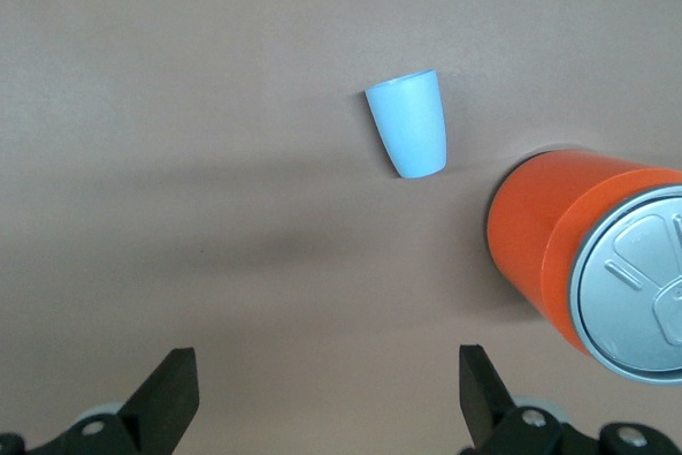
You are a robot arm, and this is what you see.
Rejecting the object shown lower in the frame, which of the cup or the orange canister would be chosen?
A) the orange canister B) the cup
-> B
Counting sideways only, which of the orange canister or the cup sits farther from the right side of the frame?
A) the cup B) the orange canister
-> A
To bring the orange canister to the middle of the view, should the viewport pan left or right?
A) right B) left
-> A
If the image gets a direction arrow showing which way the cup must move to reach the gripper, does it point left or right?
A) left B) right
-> A
